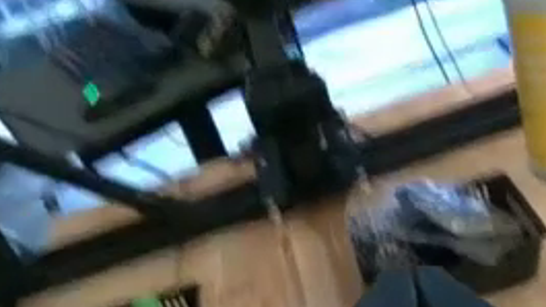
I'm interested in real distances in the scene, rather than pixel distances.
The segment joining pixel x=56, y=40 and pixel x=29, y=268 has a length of eight hundred fourteen millimetres.
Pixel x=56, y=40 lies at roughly one thousand five hundred five millimetres from the camera.
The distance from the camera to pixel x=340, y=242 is six hundred ninety-three millimetres.
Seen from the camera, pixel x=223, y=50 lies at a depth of six hundred one millimetres.
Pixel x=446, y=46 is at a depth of three thousand two hundred nineteen millimetres.
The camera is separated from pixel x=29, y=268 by eight hundred five millimetres.
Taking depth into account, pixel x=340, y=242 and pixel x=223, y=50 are two hundred thirty-four millimetres apart.
